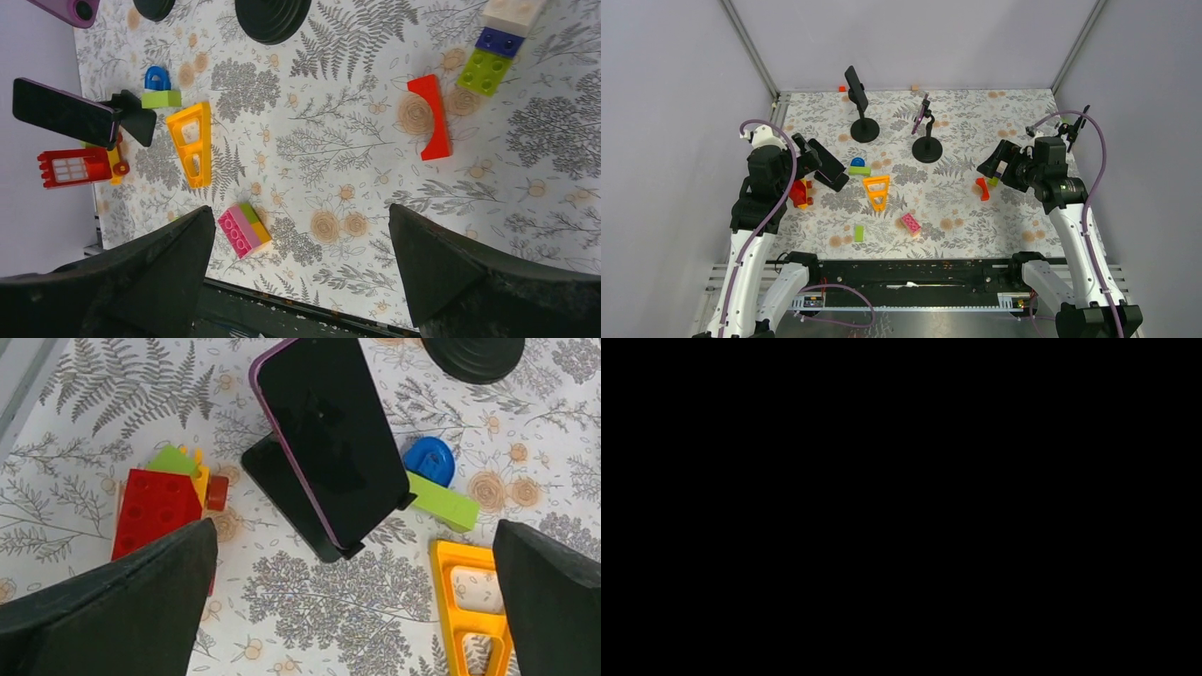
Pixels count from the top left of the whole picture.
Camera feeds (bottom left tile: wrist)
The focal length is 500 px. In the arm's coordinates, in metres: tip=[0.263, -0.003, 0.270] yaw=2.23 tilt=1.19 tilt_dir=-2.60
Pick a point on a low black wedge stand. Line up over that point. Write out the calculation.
Low black wedge stand: pixel (275, 490)
Going straight down, the gripper lands at: (262, 588)
Gap right in the picture ≈ 0.005 m
Gap up in the picture ≈ 0.076 m
Picture right, in the arm's axes = (cos(yaw), sin(yaw)) = (cos(2.23), sin(2.23)) = (-0.612, 0.790)
Picture up, in the arm's axes = (-sin(yaw), cos(yaw)) = (-0.790, -0.612)
Move = gap right * picture right + gap up * picture up = 0.005 * (-0.612, 0.790) + 0.076 * (-0.790, -0.612) = (-0.063, -0.043) m
Target = tip + move = (0.263, -0.003) + (-0.063, -0.043) = (0.200, -0.046) m
Length of the move = sqrt((-0.063)^2 + (-0.043)^2) = 0.076 m
Already lined up (within 0.02 m)? 0.076 >= 0.02, so no
